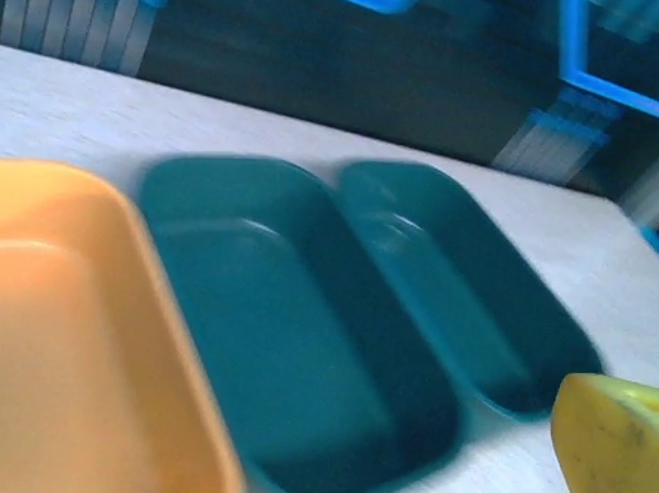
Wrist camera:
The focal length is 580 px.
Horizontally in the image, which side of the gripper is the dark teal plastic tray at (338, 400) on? right
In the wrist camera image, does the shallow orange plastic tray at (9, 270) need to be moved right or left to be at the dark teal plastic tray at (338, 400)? right
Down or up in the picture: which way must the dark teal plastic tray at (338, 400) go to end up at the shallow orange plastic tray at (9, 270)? up
